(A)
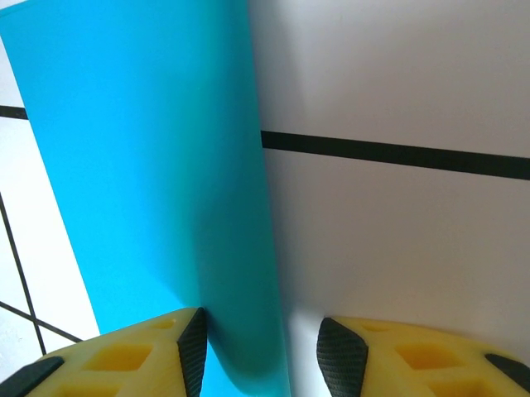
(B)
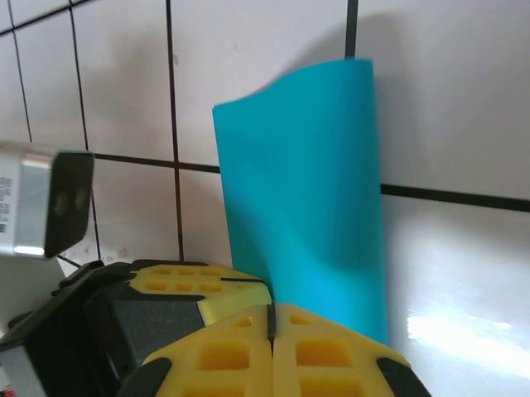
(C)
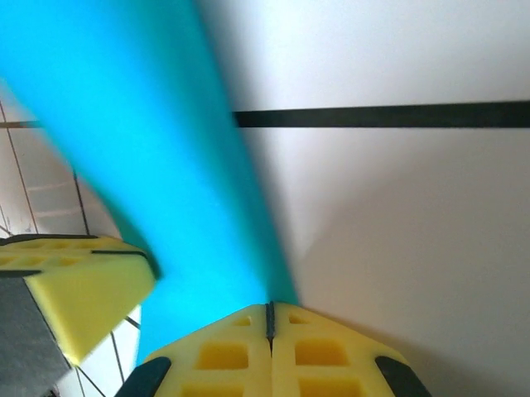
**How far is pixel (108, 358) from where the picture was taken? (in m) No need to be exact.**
Approximately 0.21 m.

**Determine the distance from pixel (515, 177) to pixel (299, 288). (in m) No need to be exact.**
Approximately 0.05 m.

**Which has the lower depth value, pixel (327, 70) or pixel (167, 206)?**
Pixel (327, 70).

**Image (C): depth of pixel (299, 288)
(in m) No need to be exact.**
Approximately 0.09 m.

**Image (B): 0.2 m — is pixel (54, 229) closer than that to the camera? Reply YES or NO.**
YES.

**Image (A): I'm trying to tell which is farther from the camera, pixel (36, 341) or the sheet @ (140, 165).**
Pixel (36, 341).

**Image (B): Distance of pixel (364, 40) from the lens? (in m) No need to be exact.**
Approximately 0.12 m.

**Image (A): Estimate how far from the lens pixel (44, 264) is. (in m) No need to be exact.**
Approximately 0.12 m.

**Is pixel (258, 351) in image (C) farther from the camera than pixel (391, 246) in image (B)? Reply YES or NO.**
NO.

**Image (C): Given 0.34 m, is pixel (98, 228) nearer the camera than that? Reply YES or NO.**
YES.

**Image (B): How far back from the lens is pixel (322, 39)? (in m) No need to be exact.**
Approximately 0.12 m.

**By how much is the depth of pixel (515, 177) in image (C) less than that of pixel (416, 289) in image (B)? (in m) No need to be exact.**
0.07 m.

